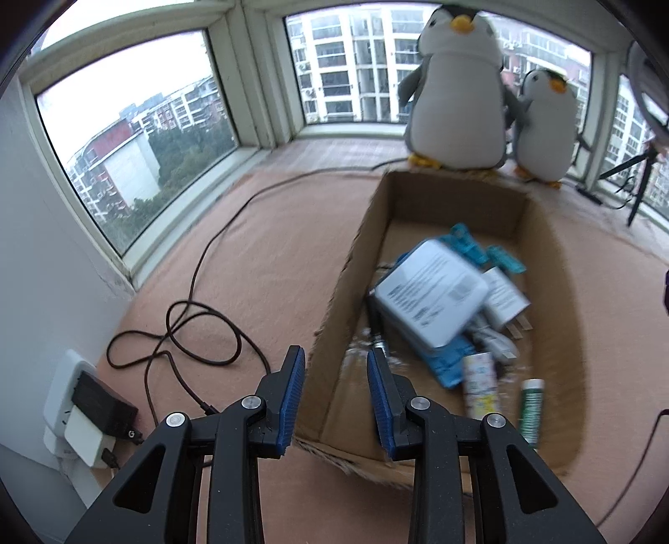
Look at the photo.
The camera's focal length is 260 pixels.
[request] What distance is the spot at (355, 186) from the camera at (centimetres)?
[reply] 35.2 centimetres
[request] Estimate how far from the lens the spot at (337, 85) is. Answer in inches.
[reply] 16.9 inches
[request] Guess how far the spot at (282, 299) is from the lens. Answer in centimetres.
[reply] 24.2 centimetres
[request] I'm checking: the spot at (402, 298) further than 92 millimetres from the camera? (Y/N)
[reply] Y
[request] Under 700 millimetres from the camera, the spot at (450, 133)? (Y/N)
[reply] Y
